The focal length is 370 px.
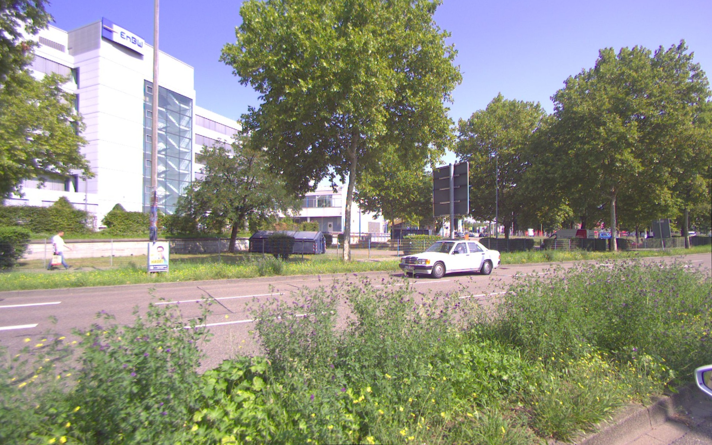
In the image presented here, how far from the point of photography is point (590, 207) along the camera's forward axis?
4152cm

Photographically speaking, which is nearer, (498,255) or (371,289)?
(371,289)

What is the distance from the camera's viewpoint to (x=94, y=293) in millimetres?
9026

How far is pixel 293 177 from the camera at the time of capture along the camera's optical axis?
62.4ft

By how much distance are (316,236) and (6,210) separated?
19818 millimetres

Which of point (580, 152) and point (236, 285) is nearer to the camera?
point (236, 285)

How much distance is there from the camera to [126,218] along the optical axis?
27486 millimetres

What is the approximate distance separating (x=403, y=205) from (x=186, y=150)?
4176 centimetres

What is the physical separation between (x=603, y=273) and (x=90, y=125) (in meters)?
61.9

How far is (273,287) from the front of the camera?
32.5 feet

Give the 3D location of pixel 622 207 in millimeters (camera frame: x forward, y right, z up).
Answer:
(42241, 30526, 1986)

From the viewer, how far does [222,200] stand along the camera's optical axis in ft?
85.3

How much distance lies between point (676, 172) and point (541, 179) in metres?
10.3

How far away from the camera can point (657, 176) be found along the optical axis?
31.2m

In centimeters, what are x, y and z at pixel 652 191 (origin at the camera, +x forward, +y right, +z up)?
(3121, 2514, 277)

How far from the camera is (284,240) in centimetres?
2312

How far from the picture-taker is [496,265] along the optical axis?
15.0m

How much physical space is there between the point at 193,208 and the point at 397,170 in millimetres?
21413

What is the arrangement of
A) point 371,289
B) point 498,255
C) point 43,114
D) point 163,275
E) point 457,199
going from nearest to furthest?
1. point 371,289
2. point 163,275
3. point 498,255
4. point 457,199
5. point 43,114

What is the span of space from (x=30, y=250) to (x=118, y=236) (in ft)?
17.3

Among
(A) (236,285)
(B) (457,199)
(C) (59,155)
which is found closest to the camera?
(A) (236,285)

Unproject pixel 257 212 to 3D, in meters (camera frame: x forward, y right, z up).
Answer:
(28.28, -7.82, 0.94)

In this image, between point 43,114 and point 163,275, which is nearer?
point 163,275
